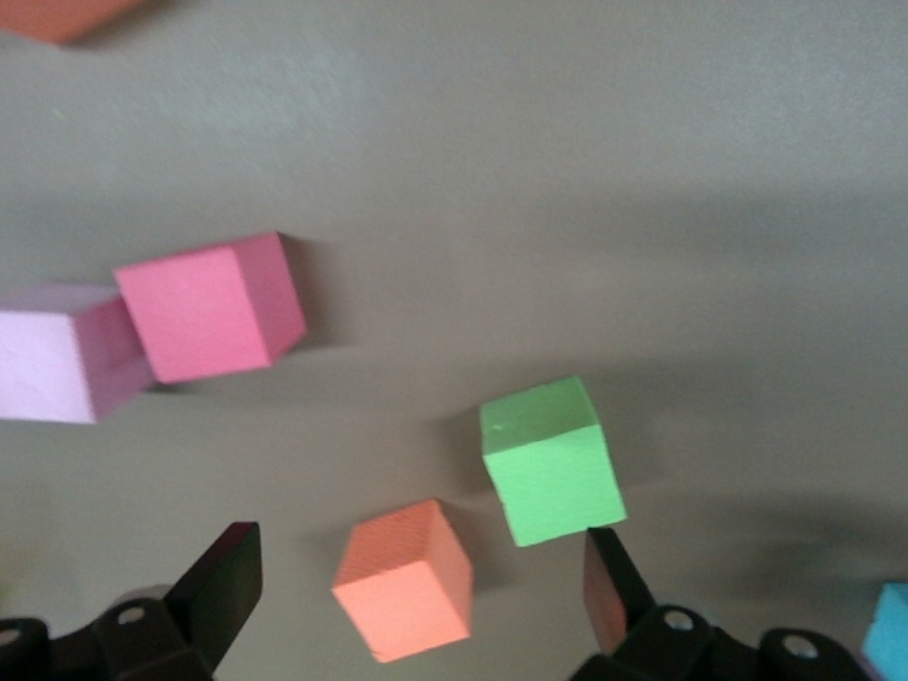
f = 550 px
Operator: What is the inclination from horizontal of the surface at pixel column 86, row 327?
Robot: 88°
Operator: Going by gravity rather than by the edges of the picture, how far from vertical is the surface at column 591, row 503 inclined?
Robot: 90°
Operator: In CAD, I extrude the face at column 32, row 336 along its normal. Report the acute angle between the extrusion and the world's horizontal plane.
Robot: 89°
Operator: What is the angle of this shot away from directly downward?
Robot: 19°
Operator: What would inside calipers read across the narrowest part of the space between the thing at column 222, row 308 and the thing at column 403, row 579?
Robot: 13cm
